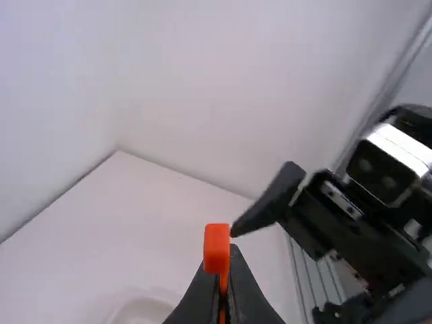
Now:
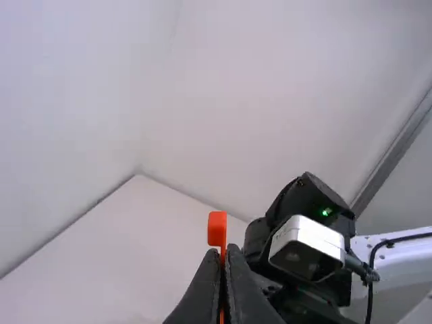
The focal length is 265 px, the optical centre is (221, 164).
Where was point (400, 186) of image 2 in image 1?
hidden
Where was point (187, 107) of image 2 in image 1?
[166, 76]
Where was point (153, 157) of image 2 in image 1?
[133, 132]
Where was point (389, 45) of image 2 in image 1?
out of view
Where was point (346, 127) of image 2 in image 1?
[329, 88]
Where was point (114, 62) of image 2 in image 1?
[81, 21]
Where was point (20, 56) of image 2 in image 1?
out of view
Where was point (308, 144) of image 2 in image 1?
[292, 108]
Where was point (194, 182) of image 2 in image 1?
[179, 155]
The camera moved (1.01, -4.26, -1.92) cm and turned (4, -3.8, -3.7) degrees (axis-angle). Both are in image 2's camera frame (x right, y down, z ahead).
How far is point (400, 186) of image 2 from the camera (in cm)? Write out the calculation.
In image 1: hidden, so can't triangulate
Depth by eye ≈ 89.3 cm
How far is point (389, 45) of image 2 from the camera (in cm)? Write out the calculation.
In image 1: out of view, so can't triangulate
Depth by eye ≈ 76.3 cm
